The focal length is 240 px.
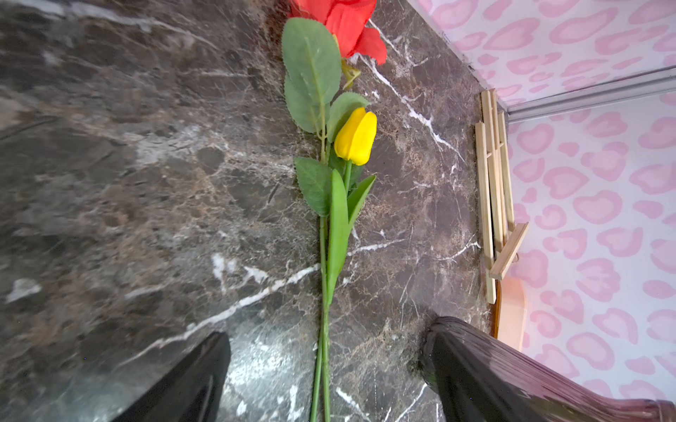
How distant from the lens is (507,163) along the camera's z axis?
0.537 metres

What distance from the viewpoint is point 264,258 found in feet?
0.603

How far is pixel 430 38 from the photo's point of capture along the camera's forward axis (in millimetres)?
328

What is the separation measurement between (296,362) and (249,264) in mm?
97

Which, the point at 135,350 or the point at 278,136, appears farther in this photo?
the point at 278,136

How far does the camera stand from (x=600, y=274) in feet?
1.721

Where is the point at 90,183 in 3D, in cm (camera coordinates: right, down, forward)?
(-12.3, -1.3, 12.1)

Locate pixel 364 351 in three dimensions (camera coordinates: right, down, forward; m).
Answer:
(0.039, 0.149, 0.266)

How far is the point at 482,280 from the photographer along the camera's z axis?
0.509 meters

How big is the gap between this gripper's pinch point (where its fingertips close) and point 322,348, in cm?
14.5

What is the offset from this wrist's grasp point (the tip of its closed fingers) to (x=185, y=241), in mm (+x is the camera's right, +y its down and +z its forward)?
(-91, -32, 54)

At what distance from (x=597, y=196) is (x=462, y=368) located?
28.37 inches

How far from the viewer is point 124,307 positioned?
0.432 feet

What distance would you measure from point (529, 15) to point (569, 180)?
1.330ft

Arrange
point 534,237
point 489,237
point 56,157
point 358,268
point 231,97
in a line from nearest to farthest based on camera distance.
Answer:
point 56,157 → point 231,97 → point 358,268 → point 489,237 → point 534,237

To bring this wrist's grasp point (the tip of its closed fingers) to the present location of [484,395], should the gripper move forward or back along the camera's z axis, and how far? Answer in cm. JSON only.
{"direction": "back", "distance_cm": 2.6}

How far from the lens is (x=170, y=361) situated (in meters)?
0.147

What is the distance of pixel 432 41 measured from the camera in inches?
13.07

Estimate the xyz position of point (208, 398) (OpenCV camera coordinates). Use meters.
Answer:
(-0.042, 0.061, 0.081)

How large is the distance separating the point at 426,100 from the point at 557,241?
0.535 m

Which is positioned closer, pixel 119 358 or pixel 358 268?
pixel 119 358

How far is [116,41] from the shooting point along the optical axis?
0.125 m

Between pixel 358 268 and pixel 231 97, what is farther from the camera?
pixel 358 268

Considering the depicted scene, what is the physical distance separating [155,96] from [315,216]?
0.135 metres

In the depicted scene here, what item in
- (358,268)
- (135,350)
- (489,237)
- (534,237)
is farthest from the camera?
(534,237)

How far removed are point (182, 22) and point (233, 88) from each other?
0.136 feet

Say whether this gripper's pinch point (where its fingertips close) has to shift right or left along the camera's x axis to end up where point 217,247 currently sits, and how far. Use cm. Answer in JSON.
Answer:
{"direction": "left", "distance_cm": 7.7}
